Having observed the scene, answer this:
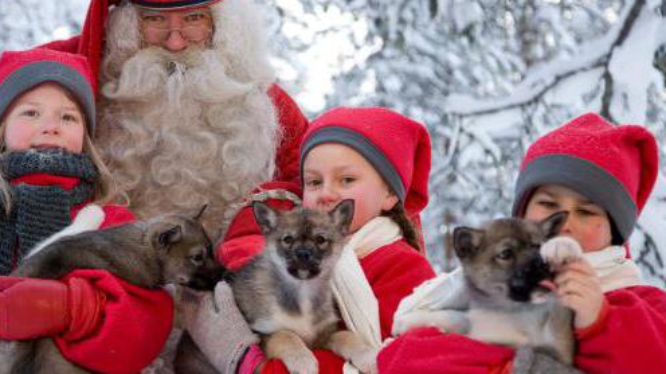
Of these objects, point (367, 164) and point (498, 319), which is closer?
point (498, 319)

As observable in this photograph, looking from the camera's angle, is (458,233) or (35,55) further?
(35,55)

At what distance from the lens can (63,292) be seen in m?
3.22

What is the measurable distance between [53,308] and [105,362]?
1.01 ft

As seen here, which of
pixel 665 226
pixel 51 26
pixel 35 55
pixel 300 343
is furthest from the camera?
pixel 51 26

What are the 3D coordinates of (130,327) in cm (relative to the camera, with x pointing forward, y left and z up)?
(335, 82, -57)

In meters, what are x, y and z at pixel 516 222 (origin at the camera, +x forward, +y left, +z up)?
(2.96, -0.64, -0.12)

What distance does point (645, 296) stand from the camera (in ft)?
10.3

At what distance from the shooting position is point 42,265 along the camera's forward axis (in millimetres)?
3390

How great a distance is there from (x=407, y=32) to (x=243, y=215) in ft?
24.1

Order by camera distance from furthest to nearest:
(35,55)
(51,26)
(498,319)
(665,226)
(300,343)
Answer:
(51,26), (665,226), (35,55), (300,343), (498,319)

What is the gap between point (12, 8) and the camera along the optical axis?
10.1 meters

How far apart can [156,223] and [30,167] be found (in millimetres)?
633

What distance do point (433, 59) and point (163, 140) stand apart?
8327 millimetres

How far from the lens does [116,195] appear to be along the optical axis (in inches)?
177

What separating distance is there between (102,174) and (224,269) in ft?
2.79

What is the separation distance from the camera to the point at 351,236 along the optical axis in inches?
155

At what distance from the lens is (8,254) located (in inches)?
147

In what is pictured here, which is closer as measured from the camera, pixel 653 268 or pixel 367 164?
pixel 367 164

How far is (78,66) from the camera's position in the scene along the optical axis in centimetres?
429

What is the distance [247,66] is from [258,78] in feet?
0.36

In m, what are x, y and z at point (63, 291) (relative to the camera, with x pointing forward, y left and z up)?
(3.23, 1.05, -0.41)

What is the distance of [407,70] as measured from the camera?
12.4 metres
